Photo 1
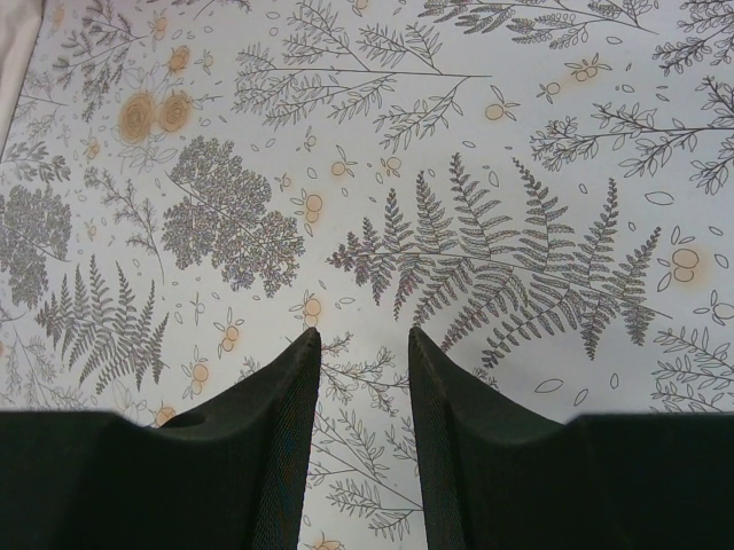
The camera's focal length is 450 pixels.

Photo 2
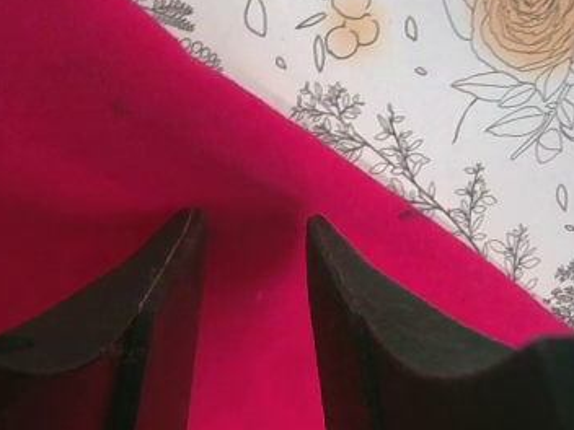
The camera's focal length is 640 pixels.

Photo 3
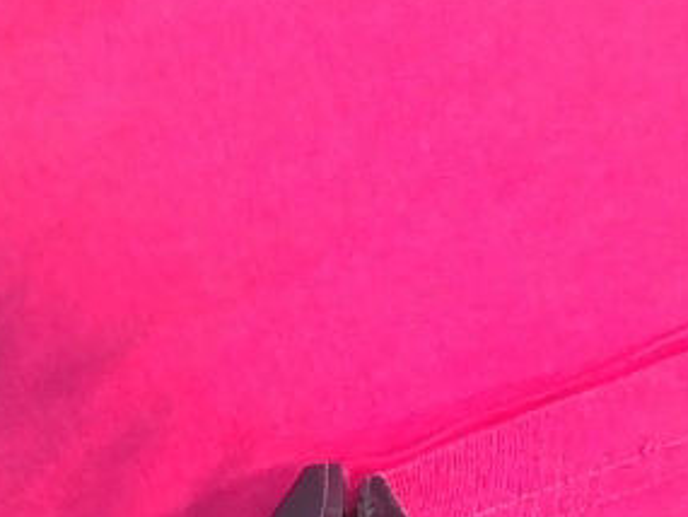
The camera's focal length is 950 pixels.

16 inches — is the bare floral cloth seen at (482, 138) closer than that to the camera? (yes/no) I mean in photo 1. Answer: yes
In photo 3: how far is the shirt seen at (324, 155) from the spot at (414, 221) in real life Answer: 0.7 inches
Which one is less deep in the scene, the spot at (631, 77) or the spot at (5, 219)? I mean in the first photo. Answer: the spot at (631, 77)
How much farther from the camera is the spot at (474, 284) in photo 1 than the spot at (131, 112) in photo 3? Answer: 2.6 inches
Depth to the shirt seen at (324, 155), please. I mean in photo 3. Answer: 6.2 inches
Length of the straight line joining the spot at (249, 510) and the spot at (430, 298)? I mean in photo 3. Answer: 1.9 inches
